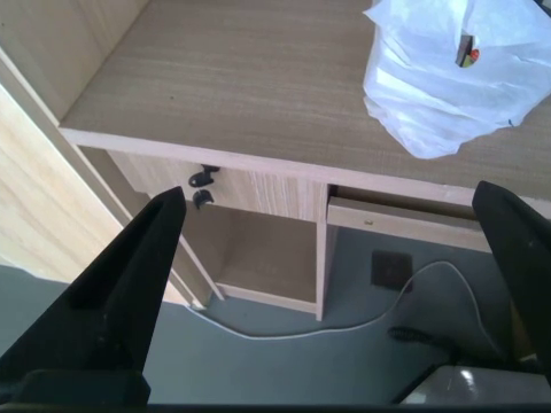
Q: hey which is further back, the spot at pixel <62, 247> or the spot at pixel <129, 163>
A: the spot at pixel <62, 247>
Q: Would you say the spot at pixel <292, 376> is behind the spot at pixel <408, 90>, depth-wise, from the camera's view? Answer yes or no.
A: yes
Q: The spot at pixel <408, 90> to the spot at pixel <292, 376>, how far?
A: roughly 73.0 cm
Q: Given the spot at pixel <224, 277> and the spot at pixel <51, 130>, return the one closer to the camera.
A: the spot at pixel <51, 130>
Q: The spot at pixel <242, 321> closer than 40 cm to the lens? Answer yes or no.
A: no
